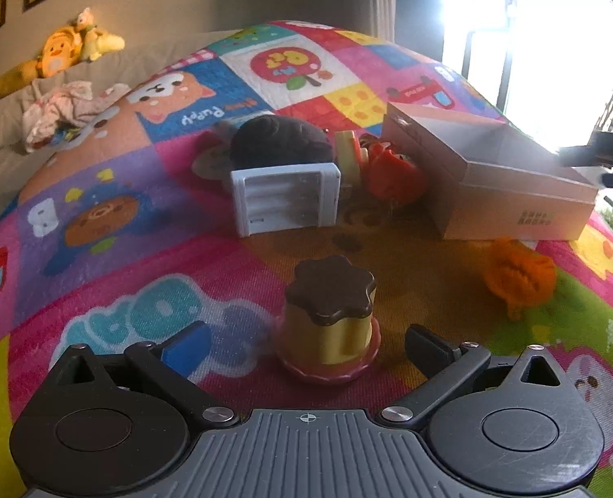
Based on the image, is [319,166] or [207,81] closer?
[319,166]

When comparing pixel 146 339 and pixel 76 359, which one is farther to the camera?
pixel 146 339

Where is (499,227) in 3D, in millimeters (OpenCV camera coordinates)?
(164, -19, 222)

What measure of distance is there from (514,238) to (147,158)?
1.306ft

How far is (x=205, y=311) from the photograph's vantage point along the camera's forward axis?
16.6cm

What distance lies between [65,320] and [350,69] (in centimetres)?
57.3

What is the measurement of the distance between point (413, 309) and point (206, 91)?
43.1 cm

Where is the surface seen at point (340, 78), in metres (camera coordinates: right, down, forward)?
(0.061, -0.307, 0.484)

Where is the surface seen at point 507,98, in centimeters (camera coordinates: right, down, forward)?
(190.2, -143.9, 214.6)

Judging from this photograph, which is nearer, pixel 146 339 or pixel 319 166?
pixel 146 339

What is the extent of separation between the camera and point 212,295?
176mm

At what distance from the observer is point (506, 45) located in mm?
1875

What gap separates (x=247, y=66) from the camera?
46.4 centimetres

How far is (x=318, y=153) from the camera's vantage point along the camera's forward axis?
0.232 metres

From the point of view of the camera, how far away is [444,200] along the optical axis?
22.1 centimetres

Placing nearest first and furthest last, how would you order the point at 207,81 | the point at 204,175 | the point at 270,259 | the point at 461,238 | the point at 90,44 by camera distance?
the point at 270,259 < the point at 461,238 < the point at 204,175 < the point at 207,81 < the point at 90,44

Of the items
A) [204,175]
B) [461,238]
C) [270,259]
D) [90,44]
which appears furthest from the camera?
[90,44]

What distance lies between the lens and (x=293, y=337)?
0.124 m

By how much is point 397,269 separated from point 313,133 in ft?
0.425

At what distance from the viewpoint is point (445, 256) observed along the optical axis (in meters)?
0.210

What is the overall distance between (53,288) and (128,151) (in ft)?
0.682

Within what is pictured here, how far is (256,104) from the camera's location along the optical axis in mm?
422

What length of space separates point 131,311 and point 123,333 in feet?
0.054
